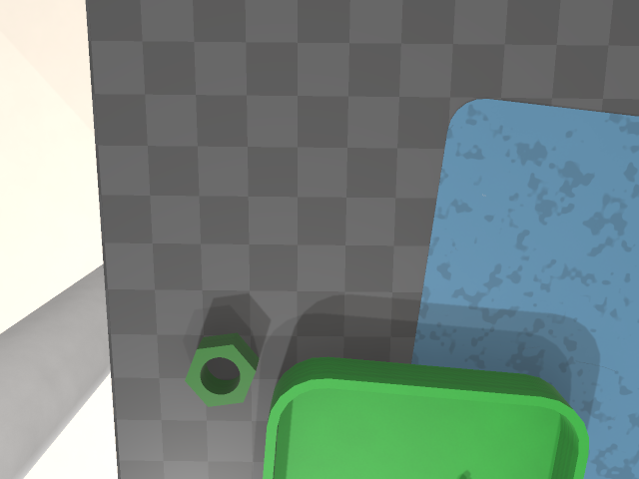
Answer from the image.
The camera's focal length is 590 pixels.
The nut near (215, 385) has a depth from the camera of 25.0 centimeters.
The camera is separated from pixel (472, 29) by 22.7 centimeters.
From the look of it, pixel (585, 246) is 24.4 centimeters from the camera.
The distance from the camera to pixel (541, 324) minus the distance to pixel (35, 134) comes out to -90.0 centimeters.
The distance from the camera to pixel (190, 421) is 26.1 centimeters.
